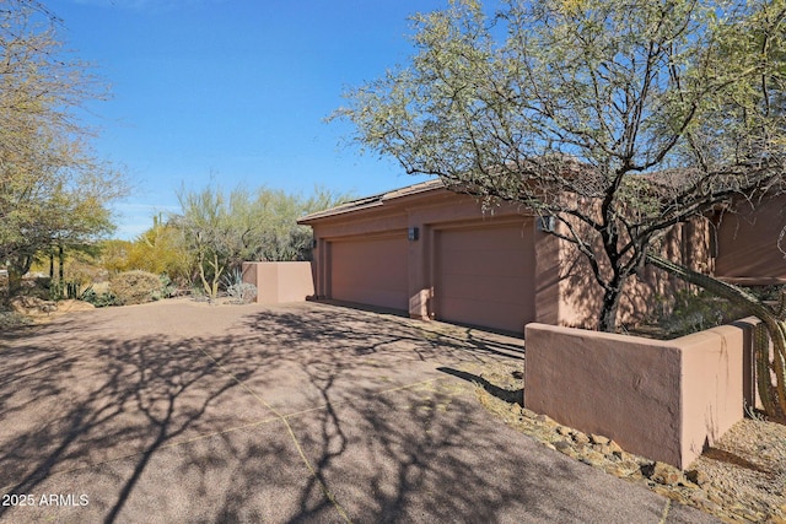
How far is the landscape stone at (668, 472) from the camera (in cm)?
315.0
